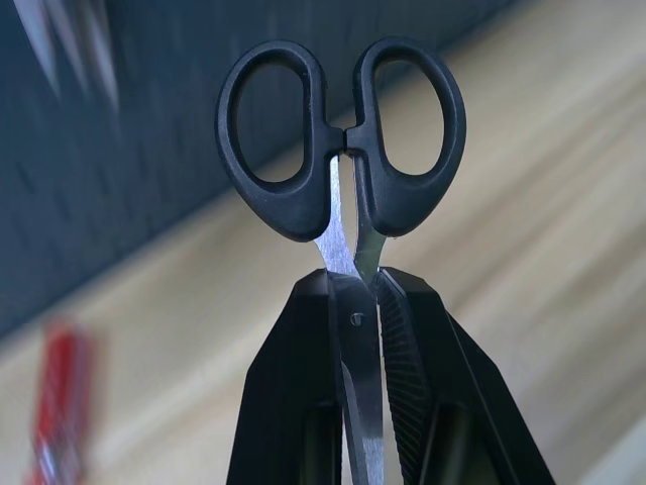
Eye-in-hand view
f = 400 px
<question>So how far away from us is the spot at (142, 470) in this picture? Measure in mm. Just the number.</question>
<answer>191</answer>
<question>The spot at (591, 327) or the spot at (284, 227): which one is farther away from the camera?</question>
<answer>spot at (591, 327)</answer>
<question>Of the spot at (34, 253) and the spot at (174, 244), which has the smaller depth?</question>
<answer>spot at (34, 253)</answer>
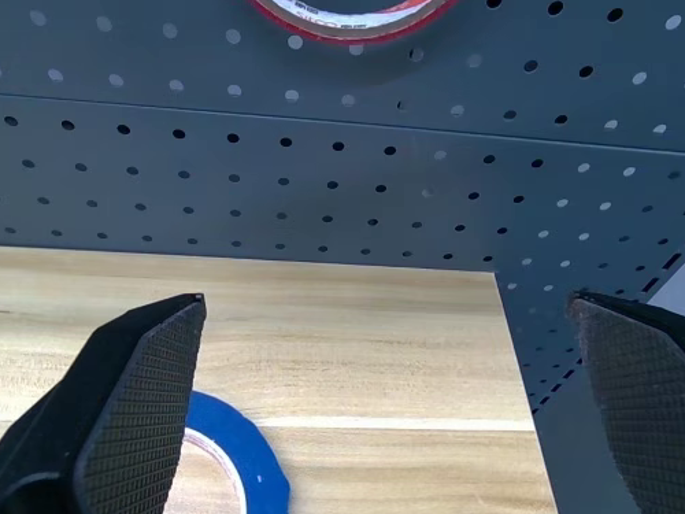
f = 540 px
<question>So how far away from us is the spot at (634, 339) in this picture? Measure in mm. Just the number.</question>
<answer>84</answer>
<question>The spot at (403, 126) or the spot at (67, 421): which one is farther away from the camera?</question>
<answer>spot at (403, 126)</answer>
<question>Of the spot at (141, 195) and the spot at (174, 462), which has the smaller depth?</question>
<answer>spot at (174, 462)</answer>
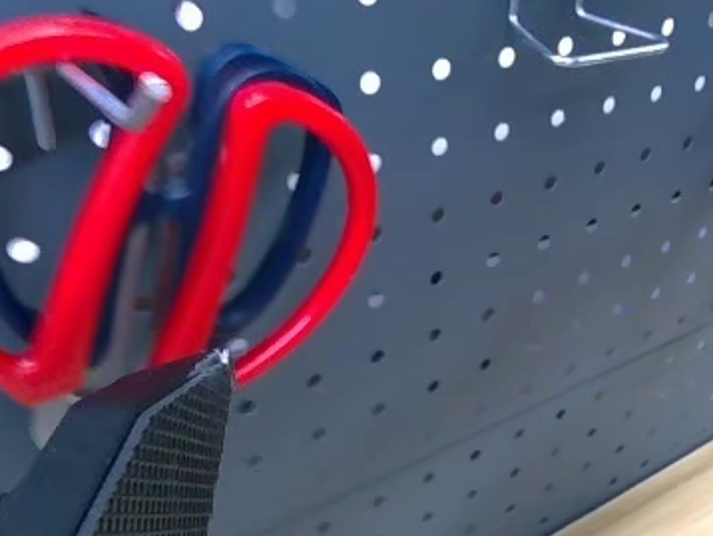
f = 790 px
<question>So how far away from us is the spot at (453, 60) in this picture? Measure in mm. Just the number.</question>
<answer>222</answer>
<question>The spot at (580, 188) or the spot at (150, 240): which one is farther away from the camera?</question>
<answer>spot at (580, 188)</answer>
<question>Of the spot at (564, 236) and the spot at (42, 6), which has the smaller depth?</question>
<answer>spot at (42, 6)</answer>
